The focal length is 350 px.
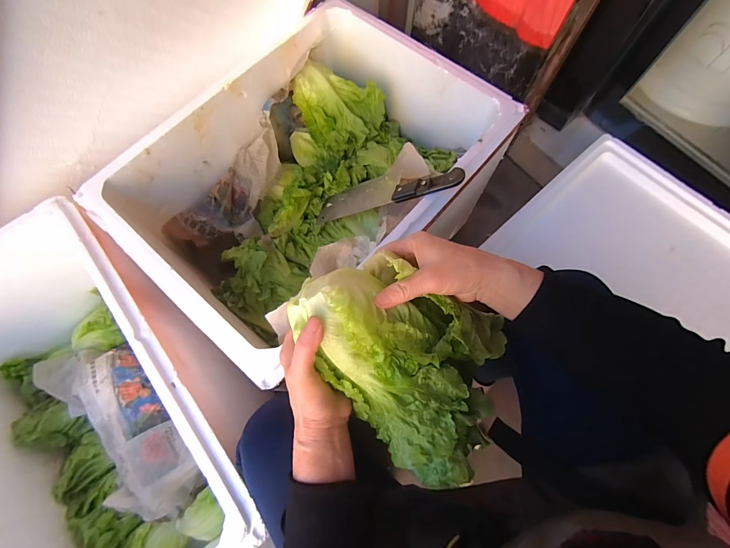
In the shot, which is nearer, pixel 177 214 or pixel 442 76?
pixel 442 76

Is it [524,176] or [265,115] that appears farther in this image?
[524,176]

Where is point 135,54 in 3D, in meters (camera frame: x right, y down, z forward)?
(-0.357, -0.341, 0.539)

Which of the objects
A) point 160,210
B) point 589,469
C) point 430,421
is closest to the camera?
point 430,421

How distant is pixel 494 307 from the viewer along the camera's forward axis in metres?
0.350

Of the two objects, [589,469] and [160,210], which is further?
[160,210]

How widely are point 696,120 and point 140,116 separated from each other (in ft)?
4.437

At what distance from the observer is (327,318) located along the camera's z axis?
12.49 inches

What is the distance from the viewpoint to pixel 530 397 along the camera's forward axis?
0.441m

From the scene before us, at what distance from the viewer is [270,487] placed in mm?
397

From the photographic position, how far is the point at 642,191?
0.735 meters

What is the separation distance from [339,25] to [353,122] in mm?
181

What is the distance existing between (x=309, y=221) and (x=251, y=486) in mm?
436

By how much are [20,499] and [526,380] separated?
2.803 ft

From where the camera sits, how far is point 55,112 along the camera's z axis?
1.693 ft

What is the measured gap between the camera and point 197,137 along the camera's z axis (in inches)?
24.50

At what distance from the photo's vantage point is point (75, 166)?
1.973ft

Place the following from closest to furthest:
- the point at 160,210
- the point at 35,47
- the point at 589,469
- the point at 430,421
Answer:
the point at 430,421
the point at 589,469
the point at 35,47
the point at 160,210

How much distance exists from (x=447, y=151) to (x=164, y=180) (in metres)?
0.541

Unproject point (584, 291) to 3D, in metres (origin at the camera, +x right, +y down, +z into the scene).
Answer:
(0.246, 0.020, 0.390)

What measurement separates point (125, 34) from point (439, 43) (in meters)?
0.721

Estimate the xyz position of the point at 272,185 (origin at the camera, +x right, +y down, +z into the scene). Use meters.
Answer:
(-0.200, -0.190, 0.748)

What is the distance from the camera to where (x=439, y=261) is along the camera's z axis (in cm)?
32.8
